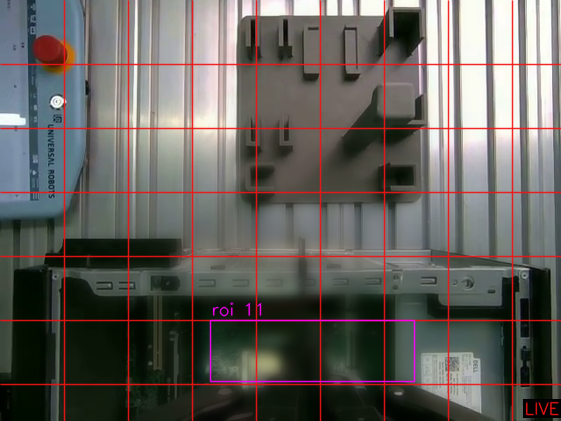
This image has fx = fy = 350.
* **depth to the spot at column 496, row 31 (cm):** 41.0
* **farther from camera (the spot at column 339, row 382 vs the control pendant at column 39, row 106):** control pendant at column 39, row 106
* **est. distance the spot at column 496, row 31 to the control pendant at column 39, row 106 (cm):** 52.8
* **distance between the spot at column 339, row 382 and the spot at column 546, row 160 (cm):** 43.3
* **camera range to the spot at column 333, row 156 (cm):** 39.8
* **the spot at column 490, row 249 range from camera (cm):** 40.1
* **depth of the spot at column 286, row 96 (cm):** 39.7
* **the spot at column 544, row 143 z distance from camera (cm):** 40.6
